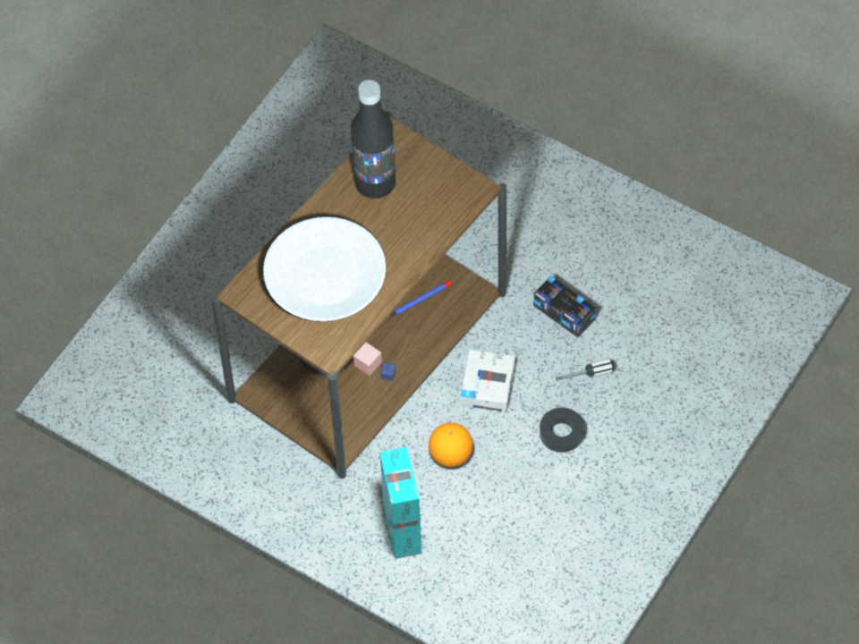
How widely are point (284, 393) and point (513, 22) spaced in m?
1.706

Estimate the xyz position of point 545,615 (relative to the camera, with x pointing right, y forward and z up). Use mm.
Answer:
(167, 4164, -423)

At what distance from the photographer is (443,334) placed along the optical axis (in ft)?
14.432

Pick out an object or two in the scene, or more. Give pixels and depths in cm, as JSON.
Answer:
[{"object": "plate", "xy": [324, 268], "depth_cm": 412.0}]

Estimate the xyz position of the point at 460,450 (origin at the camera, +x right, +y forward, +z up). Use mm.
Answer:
(45, 4248, -189)

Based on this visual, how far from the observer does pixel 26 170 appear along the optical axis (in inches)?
224.07

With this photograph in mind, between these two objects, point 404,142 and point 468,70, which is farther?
point 468,70

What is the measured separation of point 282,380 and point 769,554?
124.9cm

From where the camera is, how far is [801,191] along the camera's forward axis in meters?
5.629

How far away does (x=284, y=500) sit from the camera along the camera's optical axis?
4.269 m

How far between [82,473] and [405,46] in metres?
1.132

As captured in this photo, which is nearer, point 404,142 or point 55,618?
point 404,142

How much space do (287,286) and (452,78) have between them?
1.757 metres

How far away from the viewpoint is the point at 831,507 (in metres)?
5.275

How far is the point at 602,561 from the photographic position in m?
4.207

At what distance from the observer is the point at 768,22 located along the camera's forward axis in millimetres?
5840

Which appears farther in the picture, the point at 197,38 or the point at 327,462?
the point at 197,38

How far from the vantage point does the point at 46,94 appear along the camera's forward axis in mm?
5784
